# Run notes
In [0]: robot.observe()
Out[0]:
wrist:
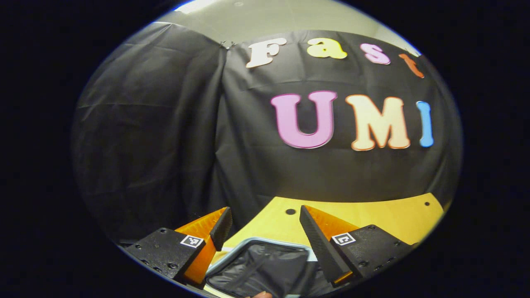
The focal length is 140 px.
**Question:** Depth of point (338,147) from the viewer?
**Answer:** Approx. 0.537 m

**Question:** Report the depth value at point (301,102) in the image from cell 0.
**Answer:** Approx. 0.553 m

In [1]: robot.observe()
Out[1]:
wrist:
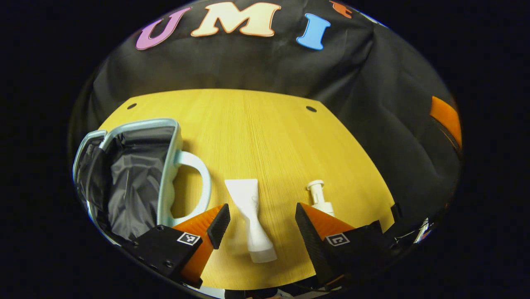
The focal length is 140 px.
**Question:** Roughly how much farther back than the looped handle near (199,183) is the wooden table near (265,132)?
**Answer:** Approx. 0.150 m

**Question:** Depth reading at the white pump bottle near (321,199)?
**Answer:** Approx. 0.206 m

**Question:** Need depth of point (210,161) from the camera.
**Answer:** Approx. 0.260 m

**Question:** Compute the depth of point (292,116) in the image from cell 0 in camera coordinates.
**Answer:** Approx. 0.589 m

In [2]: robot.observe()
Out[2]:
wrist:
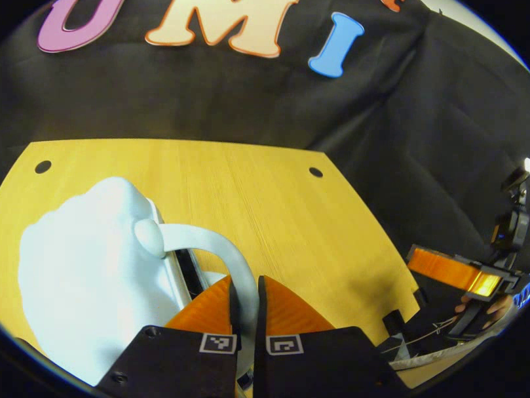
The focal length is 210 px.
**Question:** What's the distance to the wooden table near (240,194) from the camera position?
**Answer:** Approx. 0.521 m

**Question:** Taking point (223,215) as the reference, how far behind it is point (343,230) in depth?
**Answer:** Approx. 0.096 m

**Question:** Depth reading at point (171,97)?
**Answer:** Approx. 0.478 m

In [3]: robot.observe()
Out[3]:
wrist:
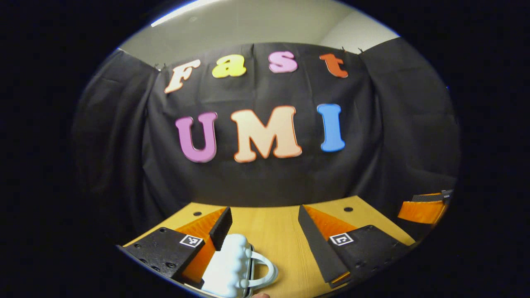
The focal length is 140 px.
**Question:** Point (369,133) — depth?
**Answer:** Approx. 0.654 m

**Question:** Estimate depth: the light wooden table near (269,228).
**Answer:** Approx. 0.522 m

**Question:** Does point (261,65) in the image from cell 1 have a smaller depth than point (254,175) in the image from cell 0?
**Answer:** Yes

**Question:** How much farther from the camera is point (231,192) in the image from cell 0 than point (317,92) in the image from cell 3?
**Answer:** 0.198 m

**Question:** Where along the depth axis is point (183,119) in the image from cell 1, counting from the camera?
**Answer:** Approx. 0.346 m

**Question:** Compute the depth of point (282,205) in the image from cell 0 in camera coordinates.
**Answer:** Approx. 0.633 m

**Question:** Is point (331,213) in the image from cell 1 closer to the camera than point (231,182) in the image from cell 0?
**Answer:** Yes

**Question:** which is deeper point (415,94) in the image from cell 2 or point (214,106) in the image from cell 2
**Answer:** Point (415,94) in the image from cell 2

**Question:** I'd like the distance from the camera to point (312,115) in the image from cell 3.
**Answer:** Approx. 0.658 m

